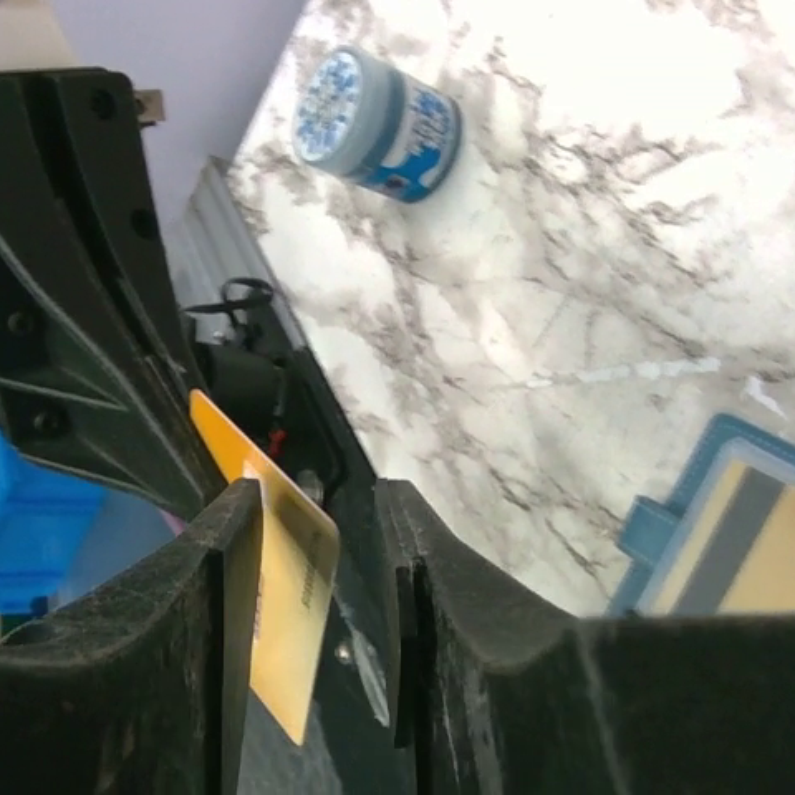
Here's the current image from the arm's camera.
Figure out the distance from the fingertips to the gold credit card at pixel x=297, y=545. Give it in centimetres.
1.3 centimetres
